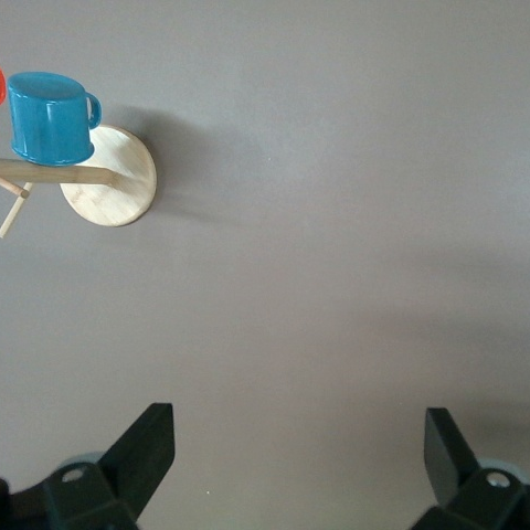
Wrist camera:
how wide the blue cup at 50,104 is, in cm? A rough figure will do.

9 cm

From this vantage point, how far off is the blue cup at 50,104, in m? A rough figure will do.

0.40 m

